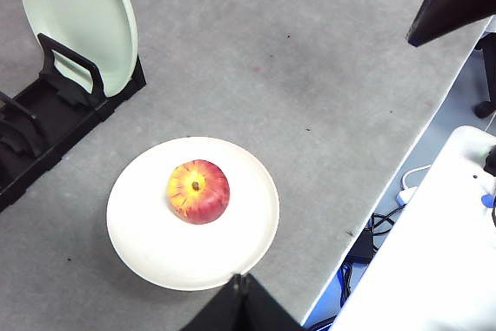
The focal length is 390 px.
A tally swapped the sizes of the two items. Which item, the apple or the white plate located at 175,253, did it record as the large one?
the apple
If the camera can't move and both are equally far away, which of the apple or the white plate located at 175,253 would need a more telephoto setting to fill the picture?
the apple
